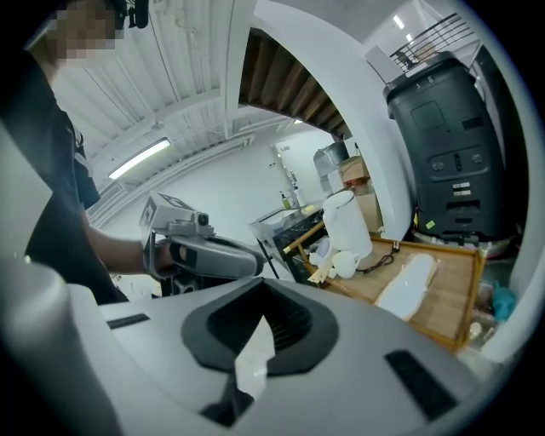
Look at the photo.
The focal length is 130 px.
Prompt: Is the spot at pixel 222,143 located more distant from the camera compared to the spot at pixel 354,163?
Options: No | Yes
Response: Yes

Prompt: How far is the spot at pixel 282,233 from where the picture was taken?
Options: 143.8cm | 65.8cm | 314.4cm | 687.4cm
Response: 65.8cm

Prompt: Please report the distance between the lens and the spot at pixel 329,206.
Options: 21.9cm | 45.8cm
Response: 45.8cm

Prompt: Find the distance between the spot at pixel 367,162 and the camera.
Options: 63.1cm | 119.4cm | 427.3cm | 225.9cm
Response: 63.1cm

